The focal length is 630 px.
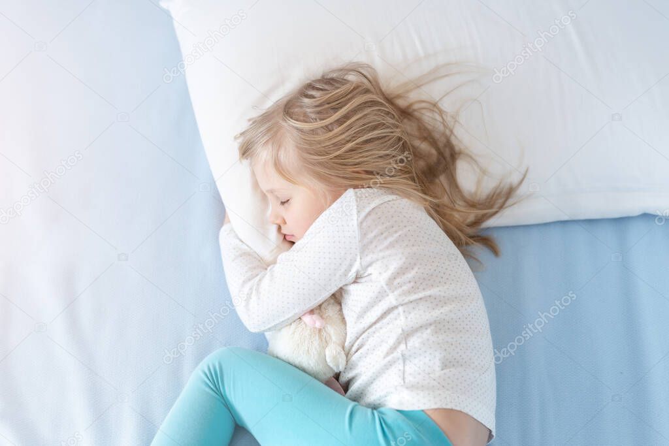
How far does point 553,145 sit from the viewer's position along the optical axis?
1.17 meters

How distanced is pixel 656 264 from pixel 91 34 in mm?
1270

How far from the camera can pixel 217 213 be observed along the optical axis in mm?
1214

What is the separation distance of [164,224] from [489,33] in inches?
28.1

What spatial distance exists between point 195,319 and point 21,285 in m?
0.32

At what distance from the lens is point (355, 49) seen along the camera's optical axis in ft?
3.80

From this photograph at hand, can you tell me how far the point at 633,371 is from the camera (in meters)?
1.10

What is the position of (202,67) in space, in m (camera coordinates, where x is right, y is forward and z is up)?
(-0.25, 1.17, 0.29)

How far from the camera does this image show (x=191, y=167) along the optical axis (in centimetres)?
126

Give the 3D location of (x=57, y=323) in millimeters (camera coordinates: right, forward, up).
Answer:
(-481, 1094, -175)

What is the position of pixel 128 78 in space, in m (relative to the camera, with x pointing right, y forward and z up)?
(-0.44, 1.35, 0.31)

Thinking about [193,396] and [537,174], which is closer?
[193,396]

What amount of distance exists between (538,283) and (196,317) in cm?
63

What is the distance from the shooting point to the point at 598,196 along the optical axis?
119 centimetres

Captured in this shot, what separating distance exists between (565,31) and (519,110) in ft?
0.63

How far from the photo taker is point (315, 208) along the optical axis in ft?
3.38

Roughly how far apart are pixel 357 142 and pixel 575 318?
0.52 meters

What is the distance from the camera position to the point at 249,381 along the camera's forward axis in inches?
38.6

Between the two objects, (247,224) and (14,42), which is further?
(14,42)

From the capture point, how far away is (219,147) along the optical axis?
113 centimetres
